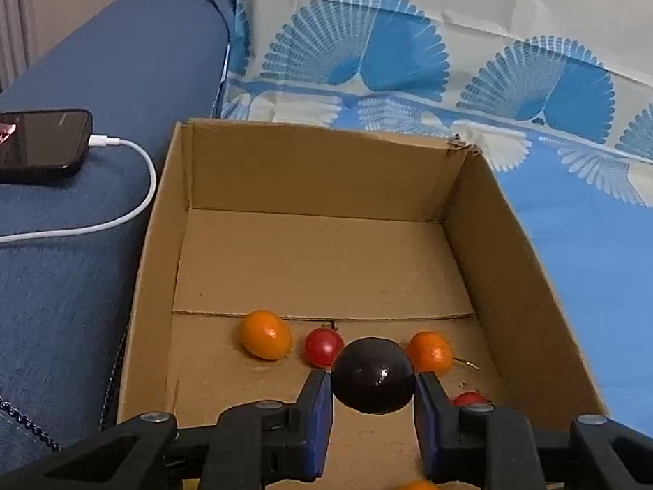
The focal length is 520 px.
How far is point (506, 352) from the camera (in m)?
0.416
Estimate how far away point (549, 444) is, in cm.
9.6
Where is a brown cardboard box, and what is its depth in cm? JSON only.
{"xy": [395, 236], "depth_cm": 52.1}
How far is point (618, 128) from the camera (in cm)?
79.6
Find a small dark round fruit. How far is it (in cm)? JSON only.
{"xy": [372, 372], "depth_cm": 14.4}
